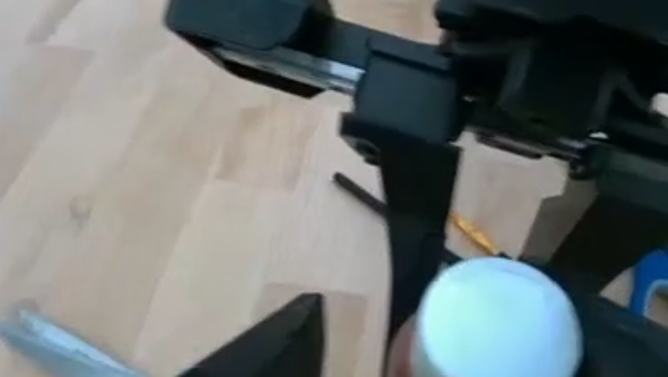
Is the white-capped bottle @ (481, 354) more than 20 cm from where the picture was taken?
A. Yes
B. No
B
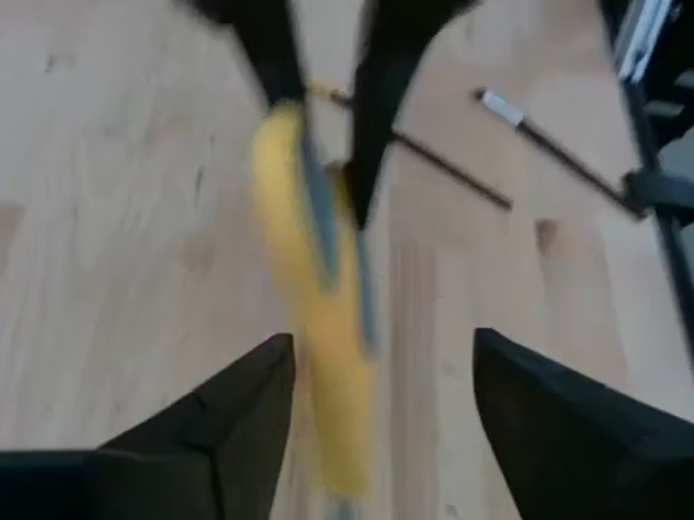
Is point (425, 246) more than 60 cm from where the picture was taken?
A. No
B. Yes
A
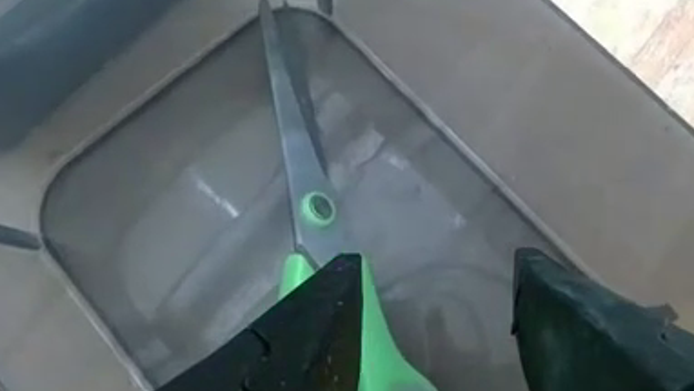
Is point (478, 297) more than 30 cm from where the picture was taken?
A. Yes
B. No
B
